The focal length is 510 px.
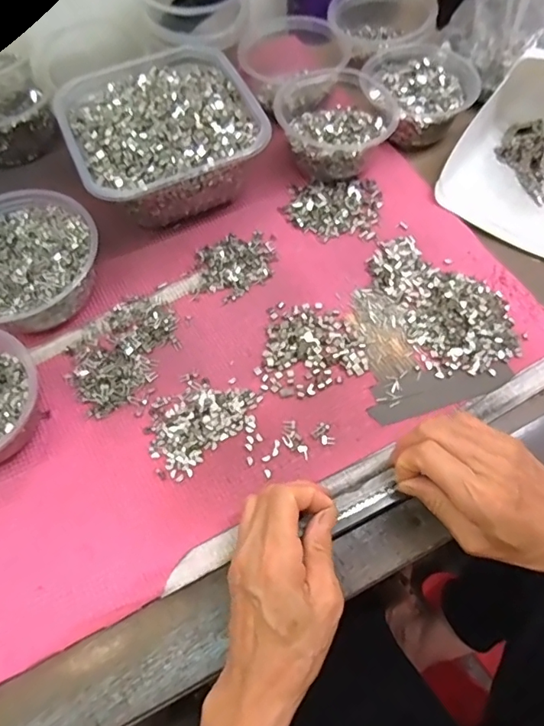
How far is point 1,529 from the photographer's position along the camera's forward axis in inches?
14.65

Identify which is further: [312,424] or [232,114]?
[232,114]

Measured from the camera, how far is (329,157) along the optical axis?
0.476 meters

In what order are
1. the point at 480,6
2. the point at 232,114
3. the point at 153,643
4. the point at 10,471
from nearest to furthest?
1. the point at 153,643
2. the point at 10,471
3. the point at 232,114
4. the point at 480,6

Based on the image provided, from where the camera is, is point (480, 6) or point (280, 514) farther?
point (480, 6)

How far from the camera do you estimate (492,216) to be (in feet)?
1.636

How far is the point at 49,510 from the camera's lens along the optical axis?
0.380 meters

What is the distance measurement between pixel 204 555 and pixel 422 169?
44.1cm

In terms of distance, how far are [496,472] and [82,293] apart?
1.157 ft

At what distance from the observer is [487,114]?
0.539m

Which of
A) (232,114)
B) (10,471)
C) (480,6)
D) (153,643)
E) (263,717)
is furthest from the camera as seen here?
(480,6)

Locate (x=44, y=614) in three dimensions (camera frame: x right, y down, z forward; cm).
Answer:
(-15.5, 17.2, 34.6)

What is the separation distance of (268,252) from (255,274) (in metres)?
0.029

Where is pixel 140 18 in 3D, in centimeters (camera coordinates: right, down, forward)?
(-14.1, -36.8, 54.2)

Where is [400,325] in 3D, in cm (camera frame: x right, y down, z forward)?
(11.2, -3.2, 44.0)

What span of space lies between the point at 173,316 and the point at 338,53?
34.6 cm

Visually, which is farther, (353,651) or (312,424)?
(353,651)

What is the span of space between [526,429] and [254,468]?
219mm

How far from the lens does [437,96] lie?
516 mm

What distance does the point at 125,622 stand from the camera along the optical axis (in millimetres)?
352

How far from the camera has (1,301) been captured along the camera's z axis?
1.311 feet

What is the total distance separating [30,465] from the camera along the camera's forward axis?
0.395m

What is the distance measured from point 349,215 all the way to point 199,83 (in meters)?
0.188
